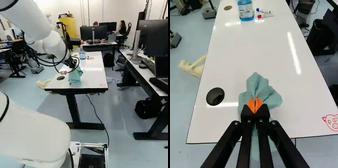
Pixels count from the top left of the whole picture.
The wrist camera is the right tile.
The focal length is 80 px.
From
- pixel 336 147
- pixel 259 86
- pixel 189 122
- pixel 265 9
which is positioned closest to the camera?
pixel 259 86

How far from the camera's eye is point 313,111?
1.006 feet

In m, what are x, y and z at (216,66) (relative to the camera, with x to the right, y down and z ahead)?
(-0.201, -0.094, 0.452)

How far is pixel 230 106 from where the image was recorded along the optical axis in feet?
1.112

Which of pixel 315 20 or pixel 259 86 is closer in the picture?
pixel 259 86

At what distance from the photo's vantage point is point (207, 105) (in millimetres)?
349

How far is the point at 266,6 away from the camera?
2.285ft

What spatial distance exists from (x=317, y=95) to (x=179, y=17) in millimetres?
3934

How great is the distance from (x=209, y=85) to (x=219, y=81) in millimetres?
50

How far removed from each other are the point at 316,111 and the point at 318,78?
0.496 ft

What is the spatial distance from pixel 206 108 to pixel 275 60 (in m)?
0.389

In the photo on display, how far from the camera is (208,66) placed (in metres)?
0.454

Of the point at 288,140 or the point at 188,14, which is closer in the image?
the point at 288,140

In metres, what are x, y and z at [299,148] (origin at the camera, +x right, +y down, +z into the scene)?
(0.488, 0.694, 0.850)

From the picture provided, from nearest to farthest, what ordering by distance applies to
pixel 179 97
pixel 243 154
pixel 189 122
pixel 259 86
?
pixel 243 154 → pixel 259 86 → pixel 189 122 → pixel 179 97

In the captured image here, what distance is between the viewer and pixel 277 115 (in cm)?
30.9

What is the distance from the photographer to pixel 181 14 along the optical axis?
251.0 cm

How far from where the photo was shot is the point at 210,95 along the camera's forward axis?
0.368 meters

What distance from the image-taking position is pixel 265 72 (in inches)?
15.97

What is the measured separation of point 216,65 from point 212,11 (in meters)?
2.403

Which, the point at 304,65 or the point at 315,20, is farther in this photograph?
the point at 315,20

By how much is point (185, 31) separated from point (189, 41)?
17.73 inches

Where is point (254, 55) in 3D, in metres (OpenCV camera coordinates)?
(0.003, -0.154, 0.464)
